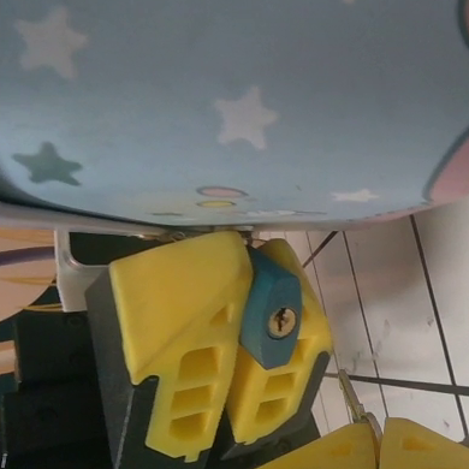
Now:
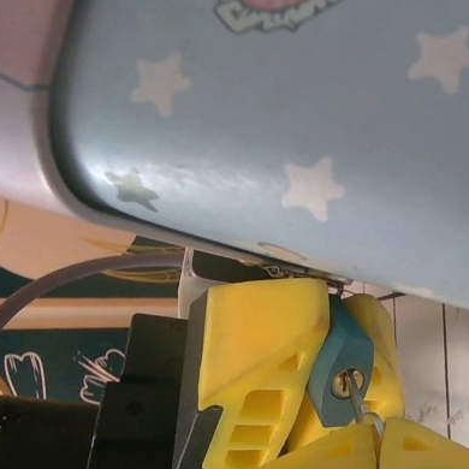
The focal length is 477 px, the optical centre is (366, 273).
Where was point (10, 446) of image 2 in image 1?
out of view
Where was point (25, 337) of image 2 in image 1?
out of view
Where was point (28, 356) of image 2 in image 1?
out of view
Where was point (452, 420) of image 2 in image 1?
[375, 354]
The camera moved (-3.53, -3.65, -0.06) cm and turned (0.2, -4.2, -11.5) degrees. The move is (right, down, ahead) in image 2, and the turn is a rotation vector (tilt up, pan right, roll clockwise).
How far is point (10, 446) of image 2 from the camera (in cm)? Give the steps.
In image 1: out of view, so can't triangulate
Depth ≈ 19.3 cm
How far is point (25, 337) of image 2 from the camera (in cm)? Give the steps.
In image 1: out of view, so can't triangulate
Depth ≈ 66.6 cm
